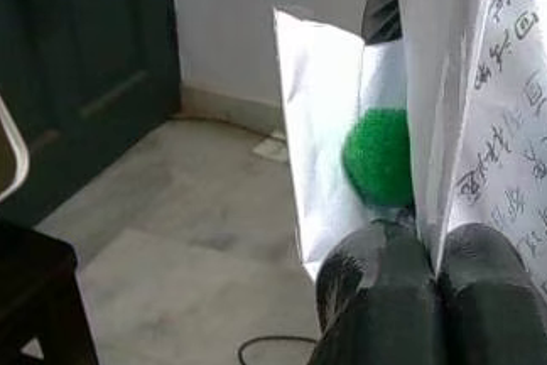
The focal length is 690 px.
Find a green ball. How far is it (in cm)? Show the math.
Position in the image: (377, 142)
Endpoints: (373, 108), (379, 205)
Size in pixels = √((379 − 373)² + (205 − 108)²) = 97 px
Physical size ≈ 1.7 cm
Distance = focal length × physical size ÷ size in pixels = 690 × 1.7 ÷ 97 = 12.1 cm
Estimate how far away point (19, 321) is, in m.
0.677
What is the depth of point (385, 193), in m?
0.117
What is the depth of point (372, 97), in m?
0.126
